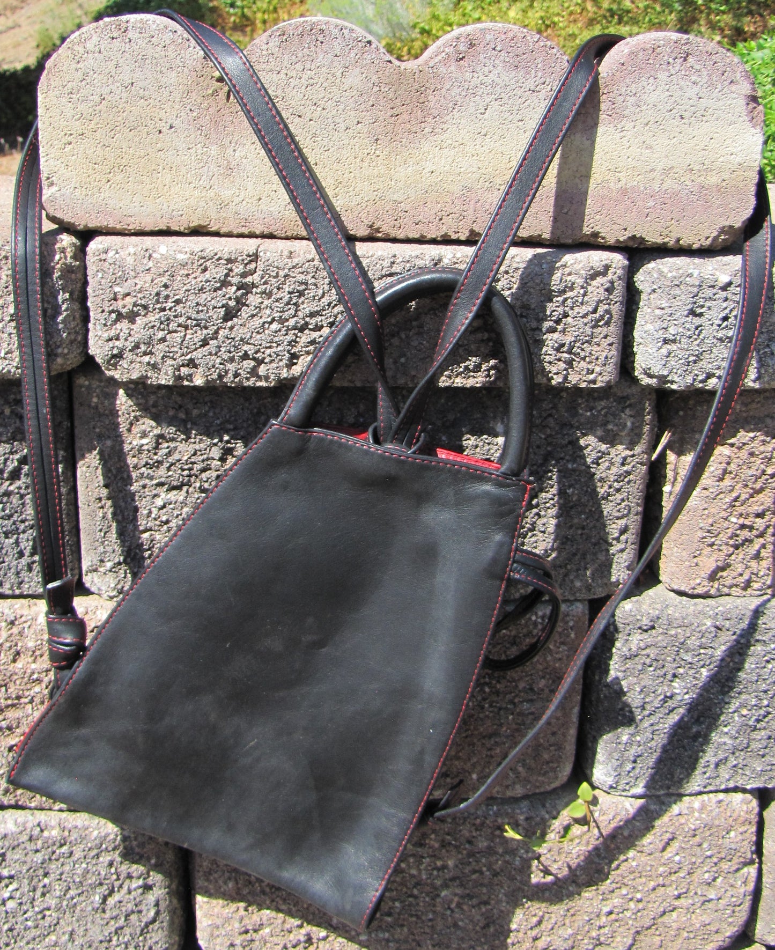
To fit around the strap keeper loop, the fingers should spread two centimetres.
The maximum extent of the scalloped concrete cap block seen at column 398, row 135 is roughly thirty-nine centimetres.
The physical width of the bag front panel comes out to twenty centimetres.
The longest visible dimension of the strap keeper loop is three centimetres.
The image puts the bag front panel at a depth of fifty-six centimetres.
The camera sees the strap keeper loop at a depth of fifty-seven centimetres.
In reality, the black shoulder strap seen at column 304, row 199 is two centimetres wide.
